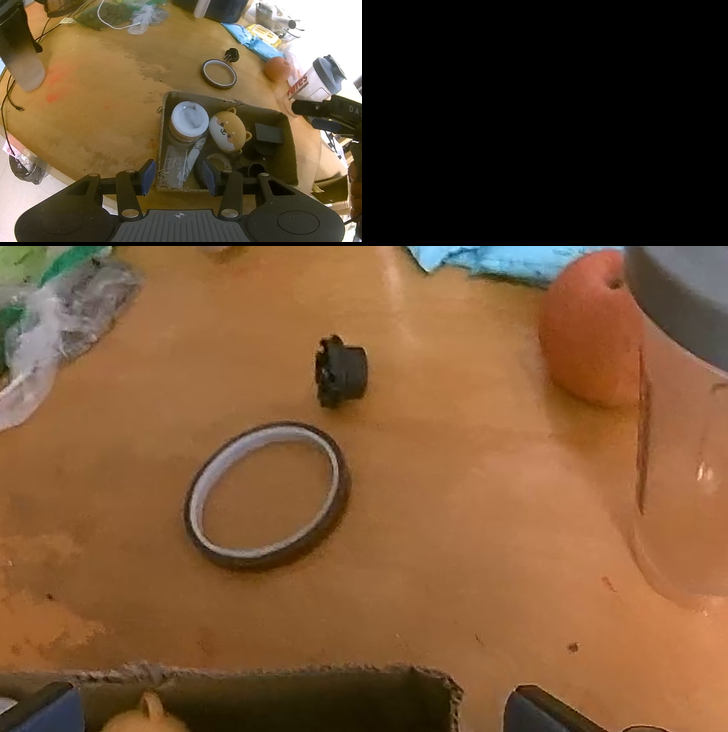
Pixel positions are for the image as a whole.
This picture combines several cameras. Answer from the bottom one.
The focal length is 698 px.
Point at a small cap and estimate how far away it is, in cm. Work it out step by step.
Pixel: (341, 369)
Edges: (342, 338), (342, 405)
Size in pixels = 405 - 338 = 67 px
True size ≈ 3.6 cm
Distance from the camera = focal length · true size / size in pixels = 698 · 3.6 / 67 = 37.5 cm
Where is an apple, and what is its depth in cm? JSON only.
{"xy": [588, 327], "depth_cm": 29.4}
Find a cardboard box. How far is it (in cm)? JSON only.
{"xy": [193, 681], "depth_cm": 24.1}
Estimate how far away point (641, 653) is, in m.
0.263
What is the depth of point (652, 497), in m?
0.236
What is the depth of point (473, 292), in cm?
40.4
